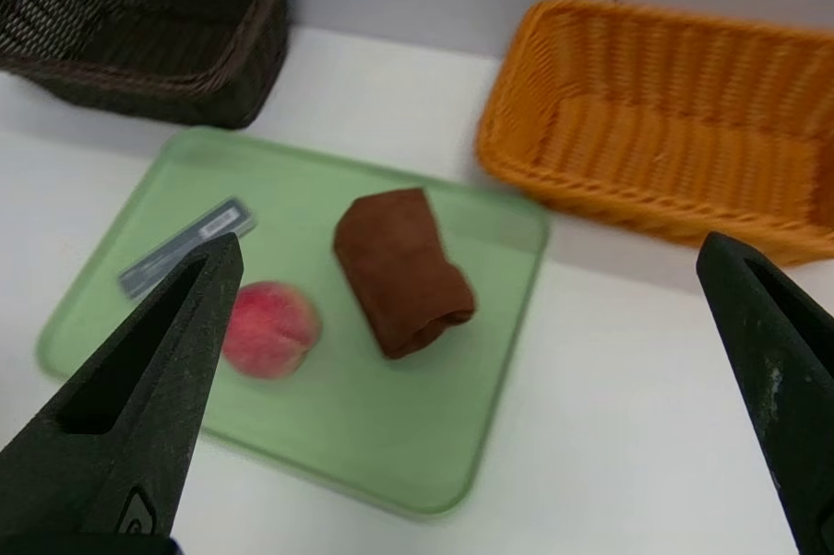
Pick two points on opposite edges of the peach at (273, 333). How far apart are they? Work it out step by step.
Real span ≈ 7.0 cm
Edges: (261, 379), (286, 284)
Span in pixels = √((286 - 261)² + (379 - 284)²) = 98 px
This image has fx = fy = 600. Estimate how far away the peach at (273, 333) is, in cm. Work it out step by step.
Distance = focal length × real span / span in pixels = 600 × 7.0 / 98 = 42.9 cm
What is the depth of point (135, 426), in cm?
7.4
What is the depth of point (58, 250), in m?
0.55
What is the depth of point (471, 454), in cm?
41.9
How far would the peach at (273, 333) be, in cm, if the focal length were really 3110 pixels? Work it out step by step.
Distance = focal length × real span / span in pixels = 3110 × 7.0 / 98 = 222.1 cm
